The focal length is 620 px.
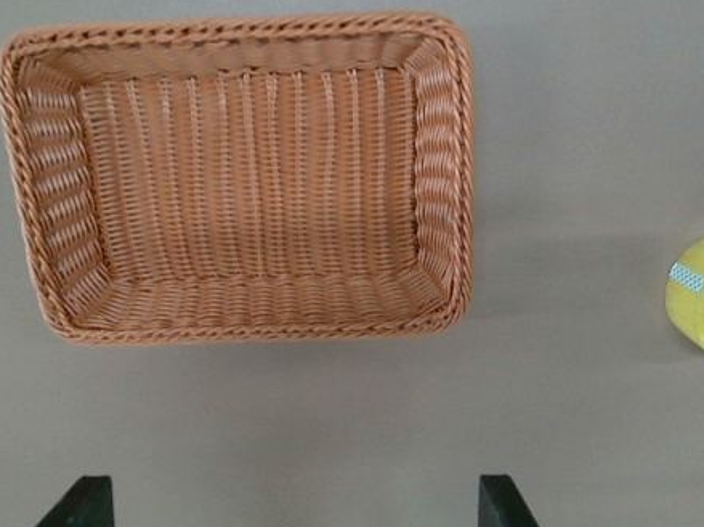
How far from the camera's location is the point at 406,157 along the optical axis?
20.39 inches

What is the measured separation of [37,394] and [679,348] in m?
0.602

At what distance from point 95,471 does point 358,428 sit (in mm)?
262

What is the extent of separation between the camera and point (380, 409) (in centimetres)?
59.0

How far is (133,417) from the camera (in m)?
0.588

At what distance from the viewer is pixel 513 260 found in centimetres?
55.2

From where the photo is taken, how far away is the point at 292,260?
1.777 feet

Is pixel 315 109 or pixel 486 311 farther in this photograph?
pixel 486 311

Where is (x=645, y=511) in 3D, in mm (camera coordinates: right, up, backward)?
(295, -250, -630)

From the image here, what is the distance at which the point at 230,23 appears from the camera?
0.431m

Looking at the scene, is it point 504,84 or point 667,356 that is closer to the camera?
point 504,84

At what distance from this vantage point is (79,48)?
1.450ft

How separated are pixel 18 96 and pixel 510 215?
40.2cm

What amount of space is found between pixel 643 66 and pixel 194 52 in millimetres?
357

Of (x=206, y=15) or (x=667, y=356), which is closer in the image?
(x=206, y=15)

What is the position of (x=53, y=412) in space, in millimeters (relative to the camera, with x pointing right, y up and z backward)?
(-284, -142, -584)

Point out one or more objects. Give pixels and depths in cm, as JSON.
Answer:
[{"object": "empty brown wicker basket", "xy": [42, 168], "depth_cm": 47.3}]

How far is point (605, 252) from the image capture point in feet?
1.813
